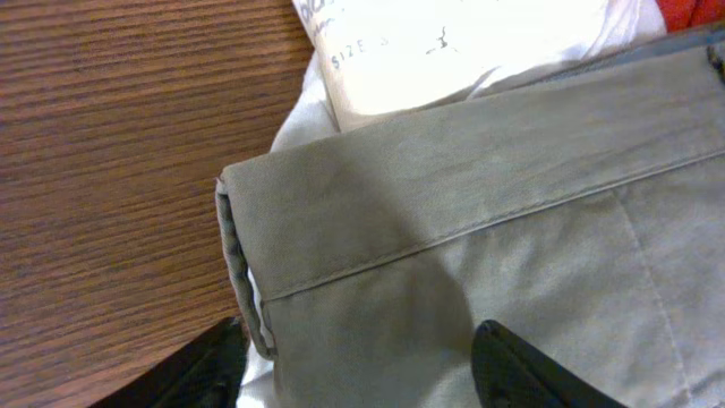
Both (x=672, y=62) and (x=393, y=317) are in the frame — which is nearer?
(x=393, y=317)

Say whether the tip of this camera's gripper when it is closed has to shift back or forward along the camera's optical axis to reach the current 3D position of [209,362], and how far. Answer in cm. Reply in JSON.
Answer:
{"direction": "back", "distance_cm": 2.2}

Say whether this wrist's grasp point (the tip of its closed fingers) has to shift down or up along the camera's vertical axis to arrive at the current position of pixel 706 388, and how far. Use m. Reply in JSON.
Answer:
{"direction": "down", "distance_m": 0.018}

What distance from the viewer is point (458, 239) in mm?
101

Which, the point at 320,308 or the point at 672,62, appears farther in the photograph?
the point at 672,62

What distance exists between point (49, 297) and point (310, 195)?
0.078m

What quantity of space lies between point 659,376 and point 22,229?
0.184 m

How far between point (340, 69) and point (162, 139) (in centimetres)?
5.7

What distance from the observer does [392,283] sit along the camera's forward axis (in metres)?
0.096

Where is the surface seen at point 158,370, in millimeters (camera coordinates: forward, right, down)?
(65, -36, 30)

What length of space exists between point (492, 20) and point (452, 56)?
1.5 centimetres

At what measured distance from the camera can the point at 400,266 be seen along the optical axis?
0.097 metres

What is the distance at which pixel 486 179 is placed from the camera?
0.343 ft

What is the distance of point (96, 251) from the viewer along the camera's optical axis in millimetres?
104

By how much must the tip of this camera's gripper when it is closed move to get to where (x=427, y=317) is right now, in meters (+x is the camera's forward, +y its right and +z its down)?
(0.002, 0.018, -0.004)

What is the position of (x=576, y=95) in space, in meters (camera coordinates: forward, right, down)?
(0.113, 0.067, -0.033)

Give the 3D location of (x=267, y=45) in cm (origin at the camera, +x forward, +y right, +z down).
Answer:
(11.9, -3.0, -5.1)

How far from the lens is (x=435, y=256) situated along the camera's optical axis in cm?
9.9

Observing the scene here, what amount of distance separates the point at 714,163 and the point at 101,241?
0.620 ft

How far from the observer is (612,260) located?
0.107 metres

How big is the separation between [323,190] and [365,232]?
0.052 ft

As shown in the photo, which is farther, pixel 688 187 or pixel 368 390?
pixel 688 187

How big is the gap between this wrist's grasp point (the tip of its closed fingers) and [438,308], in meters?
0.023

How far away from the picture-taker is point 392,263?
3.81 inches

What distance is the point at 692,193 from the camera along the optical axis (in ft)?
0.372
